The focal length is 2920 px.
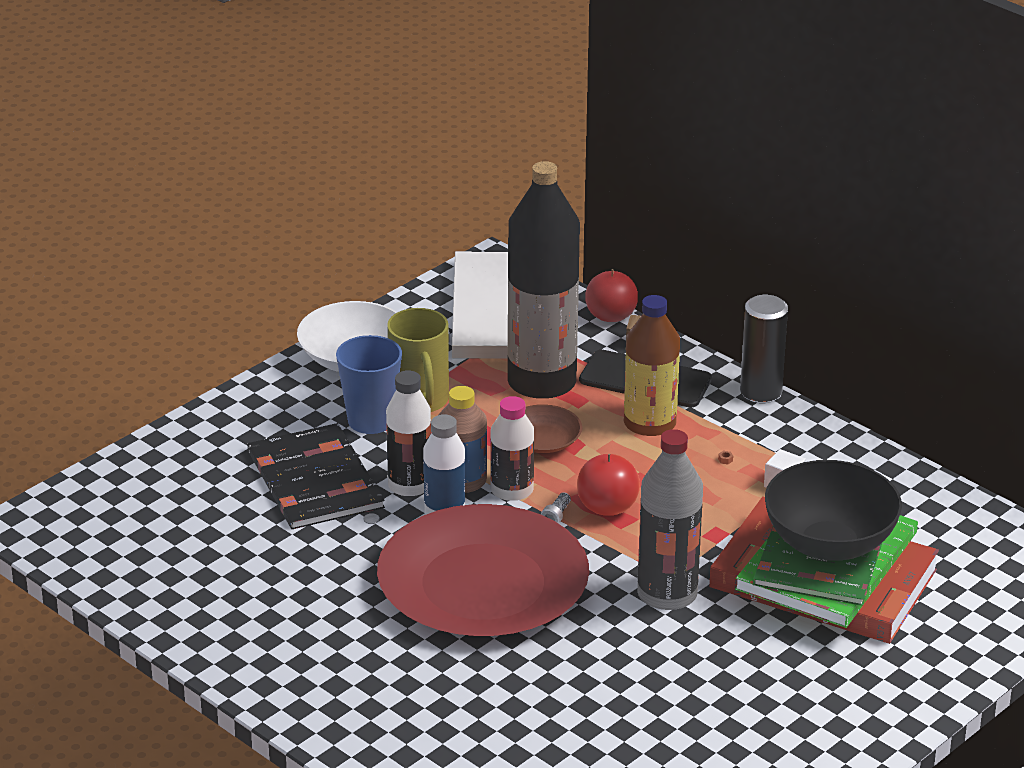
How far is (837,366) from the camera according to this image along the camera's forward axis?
3921mm

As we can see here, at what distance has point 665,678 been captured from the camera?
3236mm

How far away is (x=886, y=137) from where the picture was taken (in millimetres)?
3683

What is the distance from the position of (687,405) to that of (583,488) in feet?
0.882

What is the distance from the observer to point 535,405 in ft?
11.911

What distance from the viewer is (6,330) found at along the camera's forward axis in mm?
5167

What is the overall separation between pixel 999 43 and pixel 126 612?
1.232 metres

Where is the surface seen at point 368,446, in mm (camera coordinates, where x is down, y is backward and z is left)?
(77, -3593, 177)

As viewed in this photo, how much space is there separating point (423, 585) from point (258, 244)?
2.135 m

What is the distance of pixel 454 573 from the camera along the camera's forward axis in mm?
3381

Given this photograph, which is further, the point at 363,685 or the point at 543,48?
the point at 543,48

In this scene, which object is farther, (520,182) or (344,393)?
(520,182)

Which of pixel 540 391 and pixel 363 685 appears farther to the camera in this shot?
pixel 540 391

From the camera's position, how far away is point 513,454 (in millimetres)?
3463

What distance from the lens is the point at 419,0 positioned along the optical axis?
6.216 m

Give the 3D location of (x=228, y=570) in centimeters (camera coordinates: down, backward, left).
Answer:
(21.7, -339.0, 32.9)

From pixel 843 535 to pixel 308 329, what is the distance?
31.31 inches
